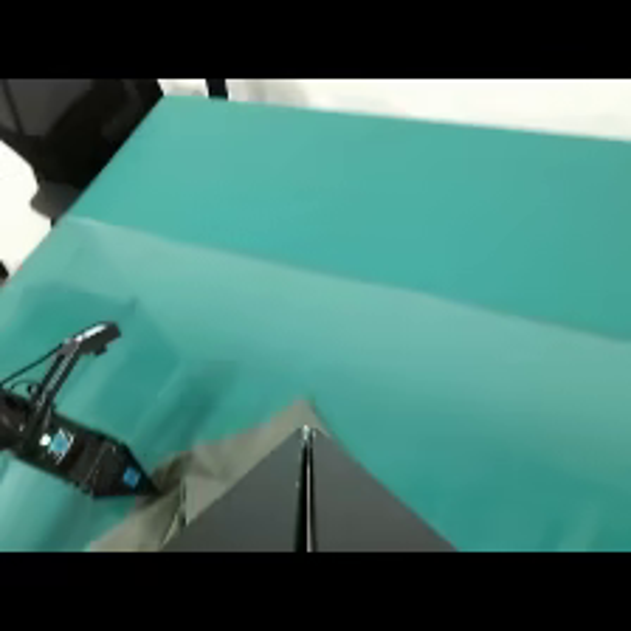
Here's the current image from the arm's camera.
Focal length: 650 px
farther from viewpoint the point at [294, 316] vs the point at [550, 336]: The point at [294, 316]
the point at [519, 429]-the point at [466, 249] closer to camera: The point at [519, 429]
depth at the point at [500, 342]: 28.0 inches
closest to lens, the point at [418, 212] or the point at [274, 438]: The point at [274, 438]
